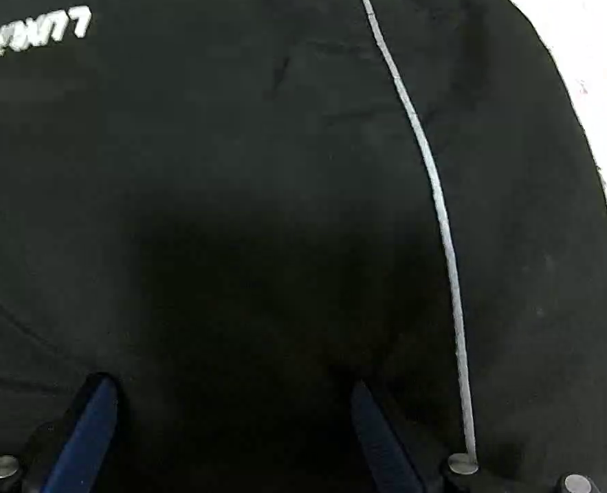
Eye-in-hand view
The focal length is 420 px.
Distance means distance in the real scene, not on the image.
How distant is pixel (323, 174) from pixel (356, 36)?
2.5 in.
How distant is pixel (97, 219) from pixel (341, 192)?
2.7 in.
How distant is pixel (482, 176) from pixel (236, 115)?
3.1 in.
